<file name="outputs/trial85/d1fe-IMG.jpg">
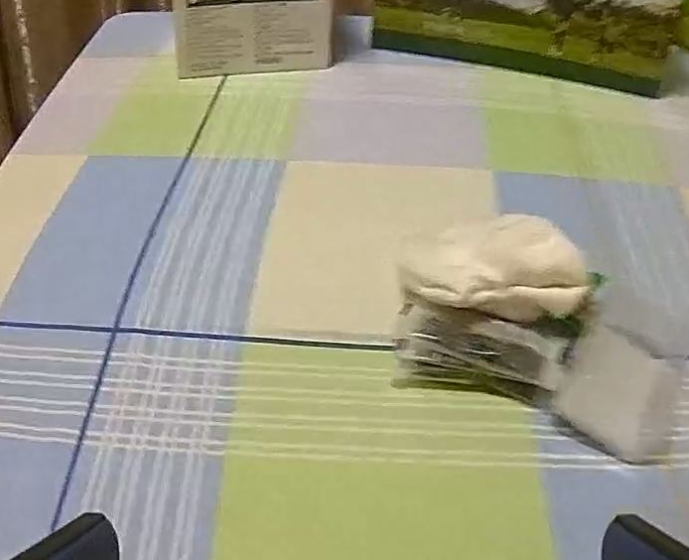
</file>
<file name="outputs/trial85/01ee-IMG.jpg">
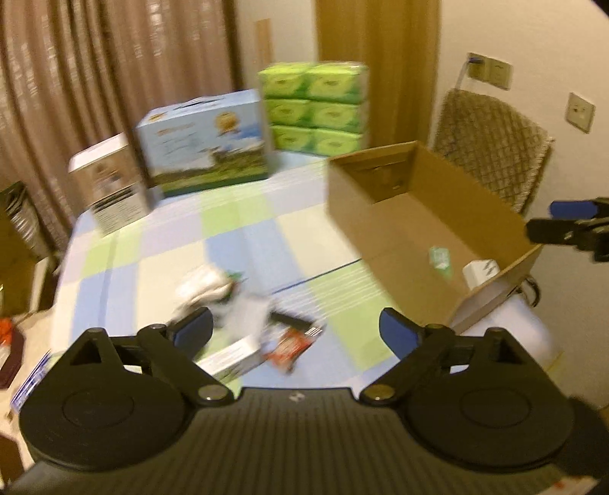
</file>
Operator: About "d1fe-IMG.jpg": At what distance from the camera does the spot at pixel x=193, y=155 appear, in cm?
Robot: 53.0 centimetres
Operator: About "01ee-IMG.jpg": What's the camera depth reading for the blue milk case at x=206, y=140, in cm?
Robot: 59.1 centimetres
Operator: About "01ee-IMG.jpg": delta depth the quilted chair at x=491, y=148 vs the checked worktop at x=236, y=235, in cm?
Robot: 16.5 centimetres
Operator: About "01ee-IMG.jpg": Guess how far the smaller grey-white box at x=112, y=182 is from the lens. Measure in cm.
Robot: 51.9 centimetres
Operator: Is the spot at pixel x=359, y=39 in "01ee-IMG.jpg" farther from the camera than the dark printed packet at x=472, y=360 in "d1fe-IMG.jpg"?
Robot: yes
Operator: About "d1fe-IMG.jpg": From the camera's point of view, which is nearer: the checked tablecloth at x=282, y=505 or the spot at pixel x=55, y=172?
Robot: the checked tablecloth at x=282, y=505
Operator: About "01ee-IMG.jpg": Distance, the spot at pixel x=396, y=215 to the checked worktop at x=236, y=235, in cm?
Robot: 32.9 centimetres
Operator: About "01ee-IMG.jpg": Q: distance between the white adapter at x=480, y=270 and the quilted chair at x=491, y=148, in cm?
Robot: 56.4 centimetres
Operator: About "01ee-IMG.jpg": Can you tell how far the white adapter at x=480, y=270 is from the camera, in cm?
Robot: 39.8 centimetres
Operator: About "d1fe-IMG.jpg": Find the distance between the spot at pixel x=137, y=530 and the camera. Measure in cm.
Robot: 30.6 centimetres
